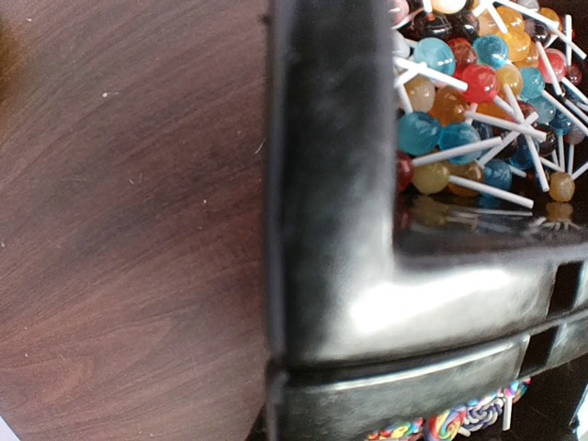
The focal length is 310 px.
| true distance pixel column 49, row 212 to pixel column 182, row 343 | 12 centimetres |
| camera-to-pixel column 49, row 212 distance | 15 centimetres |
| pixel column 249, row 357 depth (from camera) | 17 centimetres |
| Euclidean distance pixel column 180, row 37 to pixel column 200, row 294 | 15 centimetres |
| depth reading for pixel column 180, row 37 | 14 centimetres |
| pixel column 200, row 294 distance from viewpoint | 17 centimetres |
